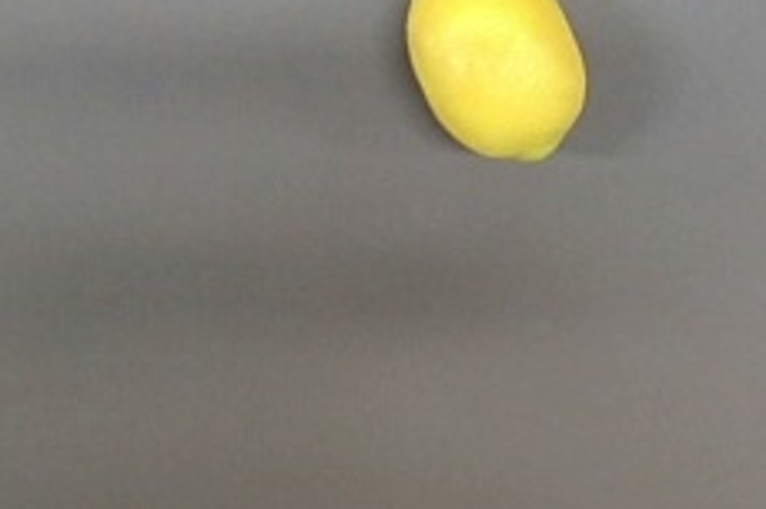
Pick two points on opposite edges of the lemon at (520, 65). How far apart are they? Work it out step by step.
Actual span ≈ 7.7 cm
Edges: (406, 28), (587, 88)
Apparent span = √((587 - 406)² + (88 - 28)²) = 191 px
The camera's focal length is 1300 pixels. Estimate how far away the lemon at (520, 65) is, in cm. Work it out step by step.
Depth = focal length × actual span / apparent span = 1300 × 7.7 / 191 = 52.4 cm
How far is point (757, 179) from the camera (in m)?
0.575
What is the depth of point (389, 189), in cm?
57.9
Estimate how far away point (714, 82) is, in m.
0.566
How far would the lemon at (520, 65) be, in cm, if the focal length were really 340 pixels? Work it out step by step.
Depth = focal length × actual span / apparent span = 340 × 7.7 / 191 = 13.7 cm
